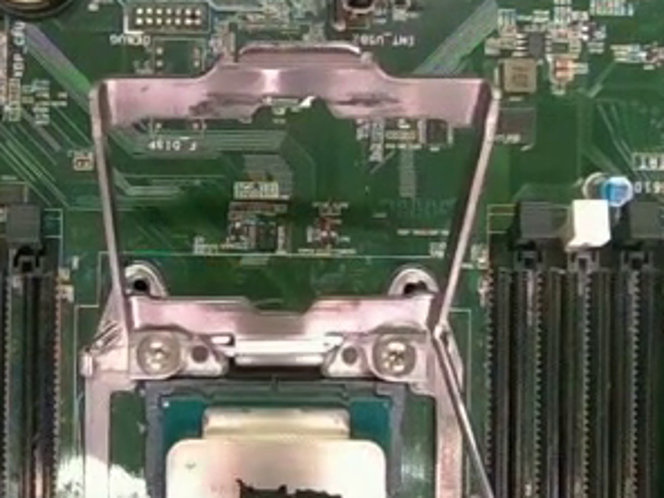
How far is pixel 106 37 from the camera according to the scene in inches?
6.94

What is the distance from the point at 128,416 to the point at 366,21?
94 mm

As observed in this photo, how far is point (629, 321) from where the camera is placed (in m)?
0.187

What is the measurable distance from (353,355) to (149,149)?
2.29 inches

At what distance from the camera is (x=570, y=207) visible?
6.80 inches

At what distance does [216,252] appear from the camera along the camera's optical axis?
181 mm

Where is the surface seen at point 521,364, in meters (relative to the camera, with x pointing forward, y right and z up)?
(0.187, 0.038, -0.023)

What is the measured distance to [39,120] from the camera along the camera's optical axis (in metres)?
0.175

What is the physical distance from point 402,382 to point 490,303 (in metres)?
0.025

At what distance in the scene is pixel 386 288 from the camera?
0.608 feet

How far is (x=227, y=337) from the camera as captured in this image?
17.7 cm

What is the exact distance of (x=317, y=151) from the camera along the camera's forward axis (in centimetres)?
18.3

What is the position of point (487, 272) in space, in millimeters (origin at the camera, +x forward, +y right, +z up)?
(187, 31, -5)

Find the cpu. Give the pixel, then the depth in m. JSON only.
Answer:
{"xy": [200, 481], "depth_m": 0.169}

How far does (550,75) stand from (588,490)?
0.085m
